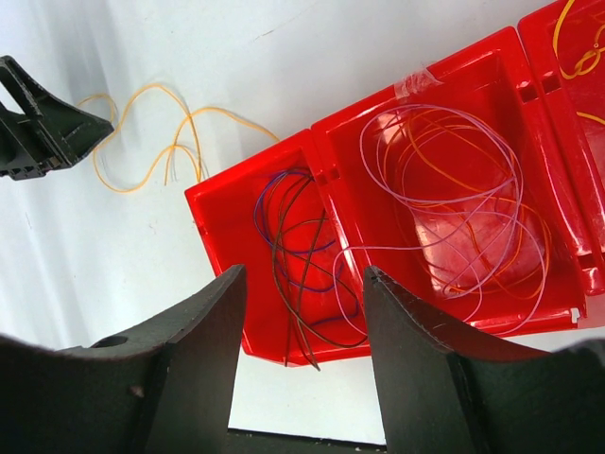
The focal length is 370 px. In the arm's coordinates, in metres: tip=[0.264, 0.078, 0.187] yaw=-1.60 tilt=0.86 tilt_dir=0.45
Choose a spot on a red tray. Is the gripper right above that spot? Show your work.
Red tray: at (580, 136)
Where the gripper would land: (390, 229)
Gap right in the picture ≈ 0.100 m
Gap up in the picture ≈ 0.056 m
Picture right, in the arm's axes = (cos(yaw), sin(yaw)) = (cos(-1.60), sin(-1.60)) = (-0.029, -1.000)
Picture up, in the arm's axes = (-sin(yaw), cos(yaw)) = (1.000, -0.029)
Move = gap right × picture right + gap up × picture up = 0.100 × (-0.029, -1.000) + 0.056 × (1.000, -0.029) = (0.053, -0.102) m
Goal = tip + move = (0.264, 0.078) + (0.053, -0.102) = (0.317, -0.024) m
Distance to move = √(0.053² + (-0.102)²) = 0.115 m
Lined up (within 0.02 m)? 0.115 ≥ 0.02, so no
